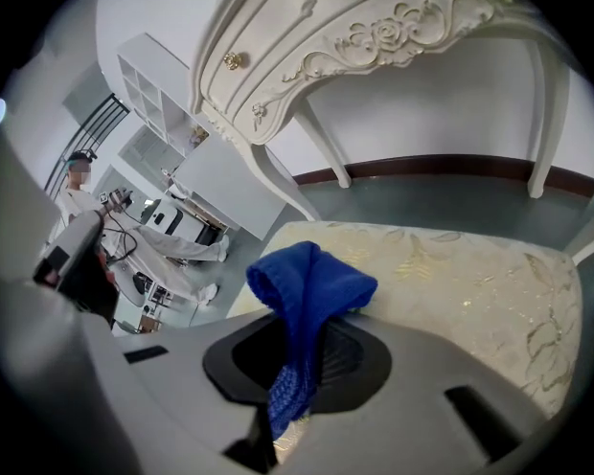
What's the distance to the spot at (411, 214) from the camera position? Use cm. Reply in plain English. Answer: I'd estimate 49.7 cm.
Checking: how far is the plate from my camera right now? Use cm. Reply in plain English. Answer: I don't see any plate in this image.
Find a blue cloth and give the pixel. Answer: (317, 272)
Give me the depth of the spot at (381, 327). Use cm. Reply in plain English. Answer: The spot at (381, 327) sits about 6.7 cm away.
